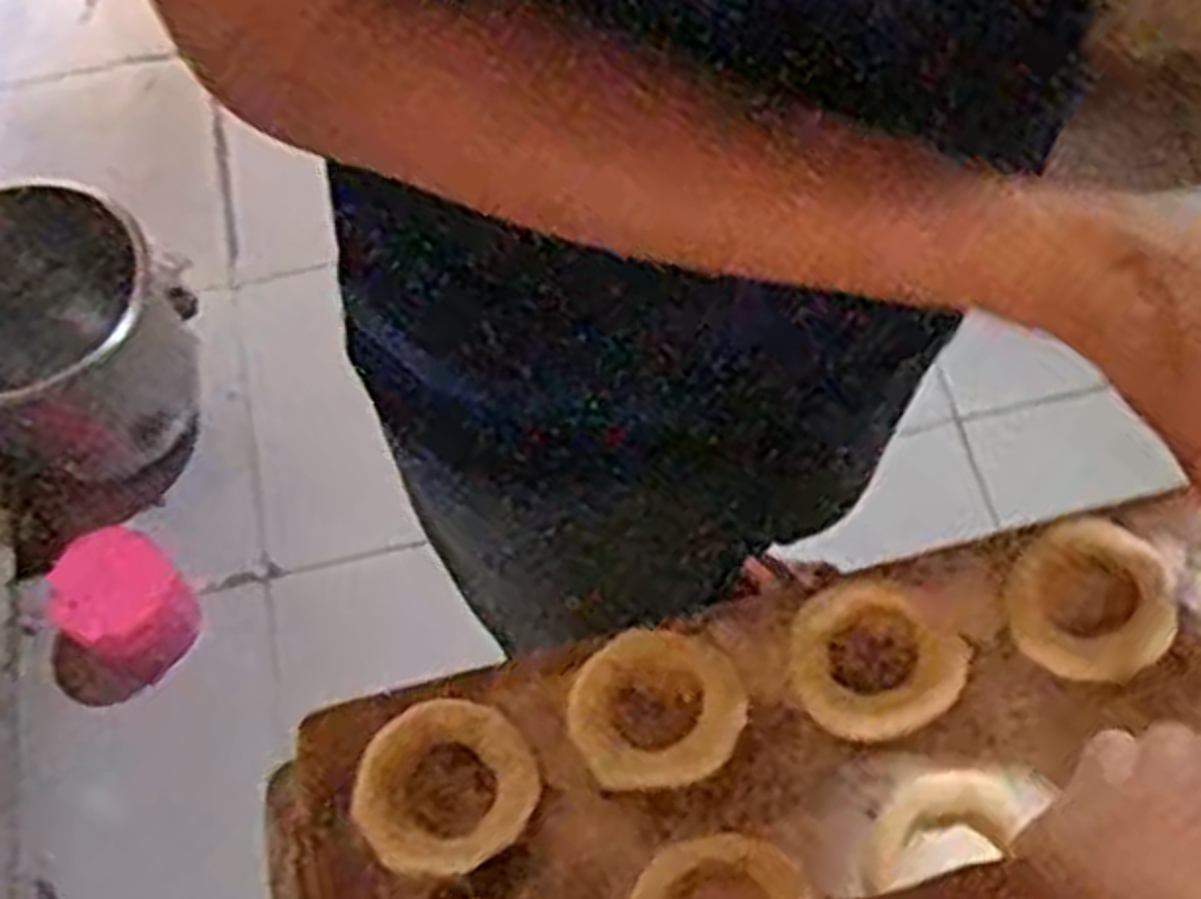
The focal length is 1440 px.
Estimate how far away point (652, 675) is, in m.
0.541
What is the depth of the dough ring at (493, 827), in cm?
53.1
